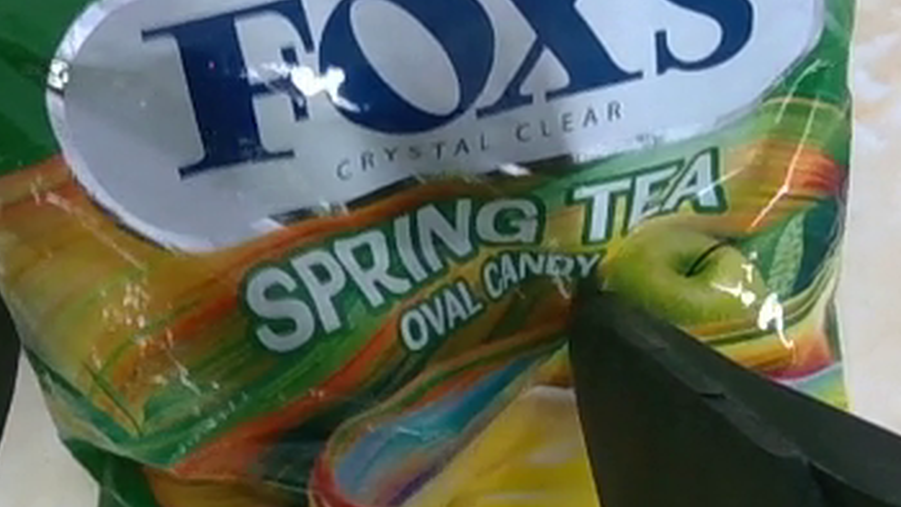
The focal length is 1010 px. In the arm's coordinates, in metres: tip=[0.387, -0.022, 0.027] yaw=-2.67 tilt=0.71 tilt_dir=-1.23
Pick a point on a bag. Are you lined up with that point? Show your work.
Bag: pixel (294, 171)
Going straight down, the gripper lands at: (293, 309)
Gap right in the image ≈ -0.002 m
Gap up in the image ≈ 0.025 m
Image right, in the arm's axes = (cos(yaw), sin(yaw)) = (cos(-2.67), sin(-2.67)) = (-0.891, -0.454)
Image up, in the arm's axes = (-sin(yaw), cos(yaw)) = (0.454, -0.891)
Move = gap right × image right + gap up × image up = -0.002 × (-0.891, -0.454) + 0.025 × (0.454, -0.891) = (0.013, -0.021) m
New position = tip + move = (0.387, -0.022) + (0.013, -0.021) = (0.400, -0.043) m
Distance to move = √(0.013² + (-0.021)²) = 0.025 m
Lined up (within 0.02 m)? 0.025 ≥ 0.02, so no
